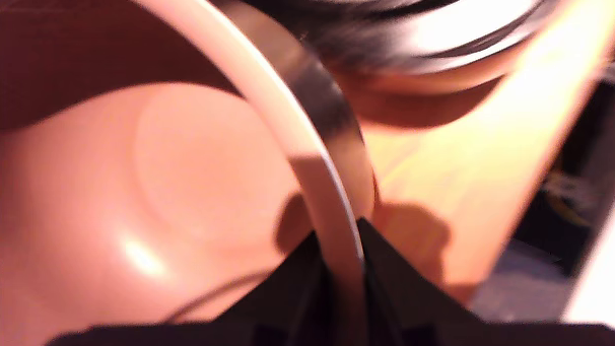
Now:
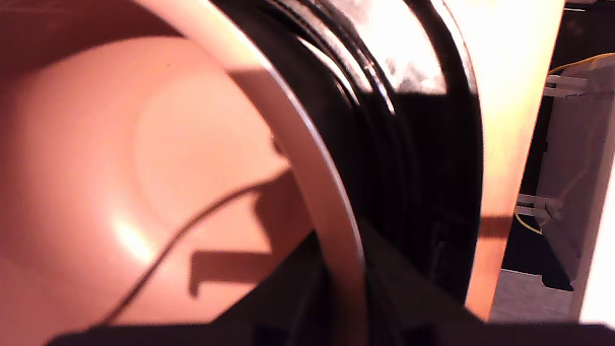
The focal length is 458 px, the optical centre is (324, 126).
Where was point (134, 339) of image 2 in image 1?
on the gripper
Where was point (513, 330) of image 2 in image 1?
on the gripper
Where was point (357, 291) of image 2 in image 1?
on the gripper
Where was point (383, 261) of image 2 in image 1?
on the gripper
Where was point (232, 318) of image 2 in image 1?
on the gripper
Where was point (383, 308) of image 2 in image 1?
on the gripper
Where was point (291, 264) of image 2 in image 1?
on the gripper
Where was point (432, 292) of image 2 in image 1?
on the gripper
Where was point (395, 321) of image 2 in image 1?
on the gripper
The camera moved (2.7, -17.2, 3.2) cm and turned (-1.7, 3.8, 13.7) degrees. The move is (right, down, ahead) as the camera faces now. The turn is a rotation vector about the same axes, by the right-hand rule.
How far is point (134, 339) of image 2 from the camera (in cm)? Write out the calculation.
In image 1: it moves with the camera, so can't triangulate
Depth by eye ~ 5.8 cm
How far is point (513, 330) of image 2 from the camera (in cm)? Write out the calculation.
In image 1: it moves with the camera, so can't triangulate
Depth by eye ~ 5.6 cm
